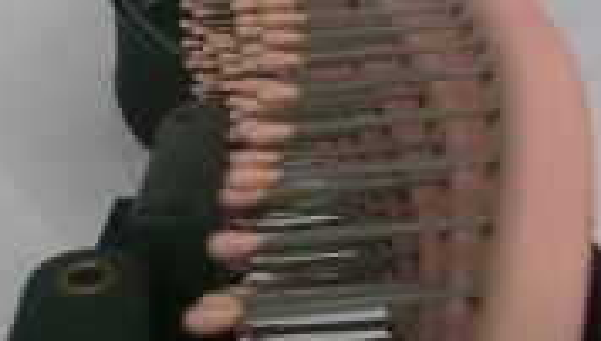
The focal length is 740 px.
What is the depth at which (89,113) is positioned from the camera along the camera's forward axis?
10.91 inches

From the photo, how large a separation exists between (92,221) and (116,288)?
0.663 feet

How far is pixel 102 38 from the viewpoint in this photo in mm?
287

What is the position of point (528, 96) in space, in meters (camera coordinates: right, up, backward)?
(0.022, 0.007, -0.071)

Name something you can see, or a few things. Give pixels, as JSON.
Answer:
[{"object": "pink hairbrush", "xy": [400, 194]}]

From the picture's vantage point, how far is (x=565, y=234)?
0.067m

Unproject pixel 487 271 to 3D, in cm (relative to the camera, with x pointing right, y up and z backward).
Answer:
(1.7, -0.9, -6.8)

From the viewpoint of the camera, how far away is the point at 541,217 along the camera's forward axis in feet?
0.220

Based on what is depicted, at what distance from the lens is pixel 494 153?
71 millimetres

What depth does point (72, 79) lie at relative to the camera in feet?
0.917

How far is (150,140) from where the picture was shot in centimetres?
26.7

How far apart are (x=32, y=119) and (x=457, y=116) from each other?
0.229 m

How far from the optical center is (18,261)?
0.840 feet

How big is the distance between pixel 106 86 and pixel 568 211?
0.785 ft
